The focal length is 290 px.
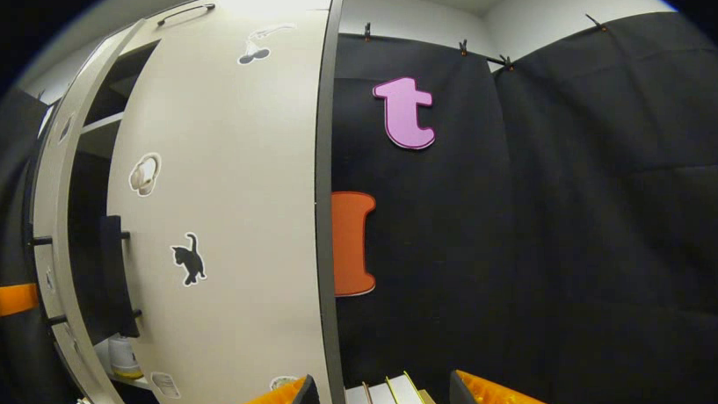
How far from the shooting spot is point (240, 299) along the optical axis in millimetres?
251

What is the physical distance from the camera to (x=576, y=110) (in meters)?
0.639

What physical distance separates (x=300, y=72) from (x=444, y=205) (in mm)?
574

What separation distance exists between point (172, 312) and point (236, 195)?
162 millimetres

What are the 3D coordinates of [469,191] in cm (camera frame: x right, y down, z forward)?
(32.2, -4.5, 77.9)

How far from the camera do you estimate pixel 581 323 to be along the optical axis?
20.56 inches

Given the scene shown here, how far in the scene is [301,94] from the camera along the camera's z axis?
29.2cm

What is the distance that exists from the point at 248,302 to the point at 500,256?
2.426 ft

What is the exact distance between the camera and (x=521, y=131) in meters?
0.875

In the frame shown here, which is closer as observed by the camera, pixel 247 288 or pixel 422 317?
pixel 247 288

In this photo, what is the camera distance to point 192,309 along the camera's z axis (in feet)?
0.783

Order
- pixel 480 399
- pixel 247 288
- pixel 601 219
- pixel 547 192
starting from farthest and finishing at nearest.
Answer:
pixel 547 192 → pixel 601 219 → pixel 247 288 → pixel 480 399

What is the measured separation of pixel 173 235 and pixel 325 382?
9.67 inches

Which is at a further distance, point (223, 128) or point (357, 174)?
point (357, 174)

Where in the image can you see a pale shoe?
[121,356]

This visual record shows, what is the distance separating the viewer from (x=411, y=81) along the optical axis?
32.56 inches

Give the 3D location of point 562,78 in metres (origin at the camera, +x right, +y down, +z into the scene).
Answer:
(0.660, -0.519, 0.677)

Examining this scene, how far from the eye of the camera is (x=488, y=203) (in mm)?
785
